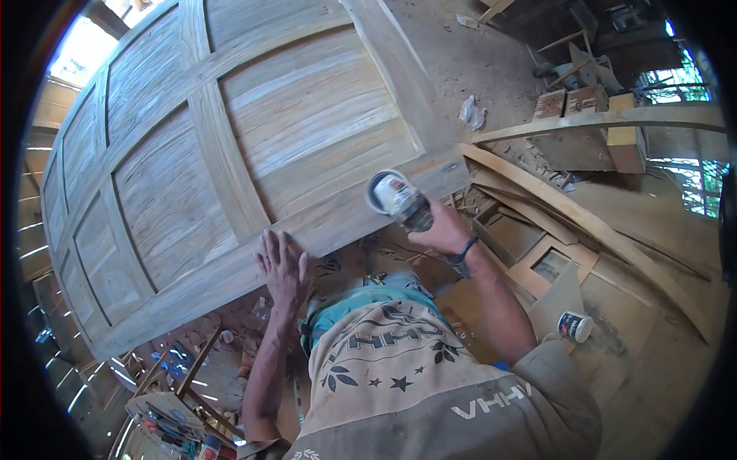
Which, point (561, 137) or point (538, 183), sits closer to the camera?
point (538, 183)

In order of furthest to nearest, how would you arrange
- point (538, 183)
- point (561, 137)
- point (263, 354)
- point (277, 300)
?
point (561, 137) > point (538, 183) > point (277, 300) > point (263, 354)

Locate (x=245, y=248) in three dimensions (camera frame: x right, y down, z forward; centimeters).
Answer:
(-29.9, 4.9, 46.9)

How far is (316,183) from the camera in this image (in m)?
0.505

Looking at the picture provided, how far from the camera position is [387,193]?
17.06 inches

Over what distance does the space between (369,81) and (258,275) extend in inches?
20.81

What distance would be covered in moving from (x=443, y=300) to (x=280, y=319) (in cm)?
134.2

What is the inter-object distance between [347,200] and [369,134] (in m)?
0.161

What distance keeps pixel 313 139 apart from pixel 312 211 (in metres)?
0.159

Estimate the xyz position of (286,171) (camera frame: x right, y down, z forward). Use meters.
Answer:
(-0.202, -0.121, 0.483)

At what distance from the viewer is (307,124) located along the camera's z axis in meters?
0.471

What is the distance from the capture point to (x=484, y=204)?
5.322 ft

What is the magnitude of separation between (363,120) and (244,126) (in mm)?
276

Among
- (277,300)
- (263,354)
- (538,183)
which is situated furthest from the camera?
(538,183)

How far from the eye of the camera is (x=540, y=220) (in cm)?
135.8

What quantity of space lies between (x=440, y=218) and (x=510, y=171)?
1.106 meters

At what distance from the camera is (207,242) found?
17.93 inches

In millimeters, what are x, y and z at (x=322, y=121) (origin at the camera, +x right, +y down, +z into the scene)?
(-125, -233, 478)

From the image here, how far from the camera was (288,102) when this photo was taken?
44.9 centimetres

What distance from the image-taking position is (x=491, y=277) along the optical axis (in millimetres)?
365

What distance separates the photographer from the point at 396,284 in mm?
596
